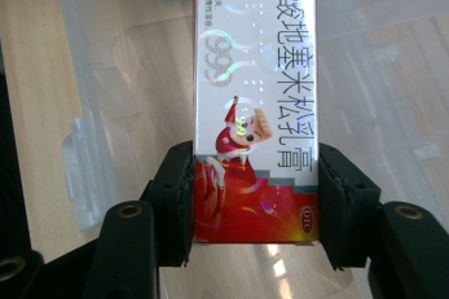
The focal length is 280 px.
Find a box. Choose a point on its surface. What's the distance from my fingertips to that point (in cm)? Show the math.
Where the fingertips would meet: pixel (248, 166), depth ≈ 11.2 cm
Box: pixel (255, 148), depth ≈ 9.2 cm
Forward = object depth - fingertip depth = 9.2 - 11.2 = -2.0 cm
Right of the fingertips ≈ 0.1 cm
Down from the fingertips ≈ -0.7 cm
Straight-line distance = sqrt(forward^2 + right^2 + down^2) = sqrt((-2.0)^2 + 0.1^2 + (-0.7)^2) = 2.1 cm
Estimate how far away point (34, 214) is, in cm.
24.4
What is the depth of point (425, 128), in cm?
29.9
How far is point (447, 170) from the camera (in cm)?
29.3
